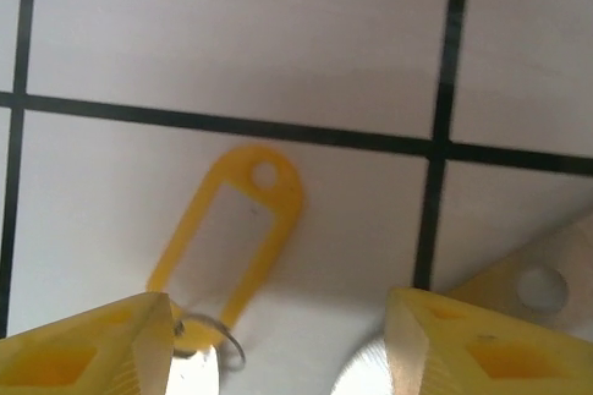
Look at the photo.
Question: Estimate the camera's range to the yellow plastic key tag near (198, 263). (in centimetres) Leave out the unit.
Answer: 11.1

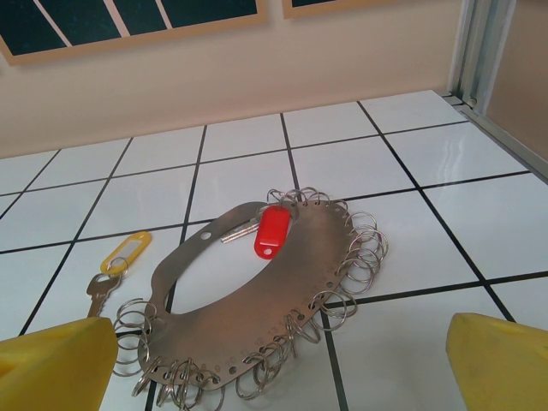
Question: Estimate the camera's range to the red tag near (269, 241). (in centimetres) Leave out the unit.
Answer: 25.2

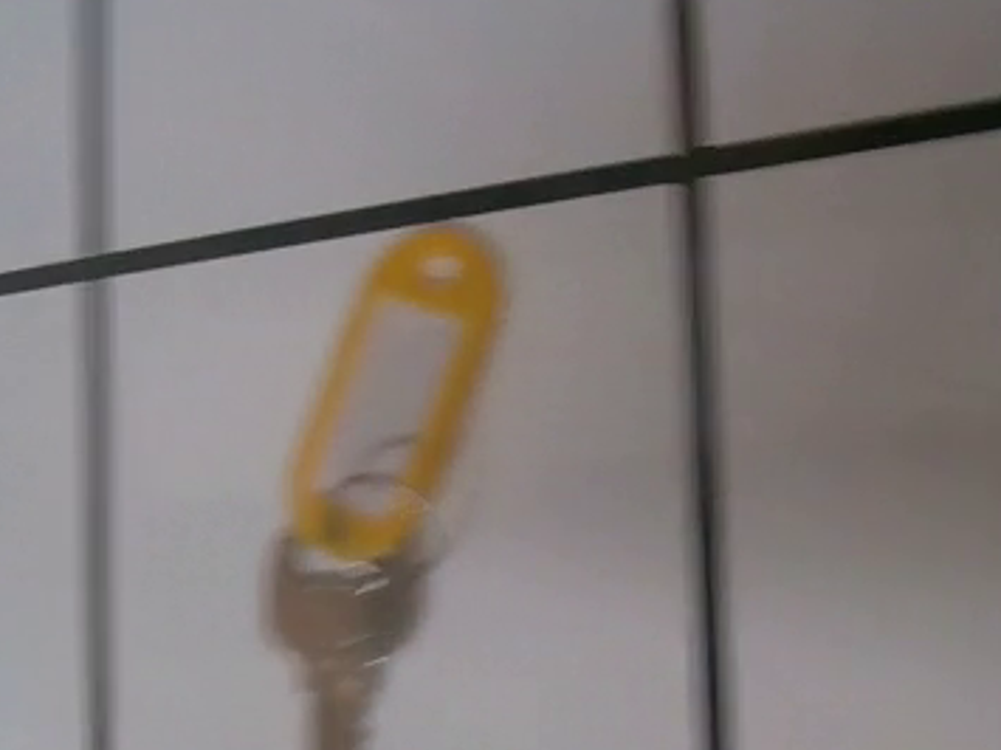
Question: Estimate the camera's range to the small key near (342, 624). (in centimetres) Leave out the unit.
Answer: 16.2

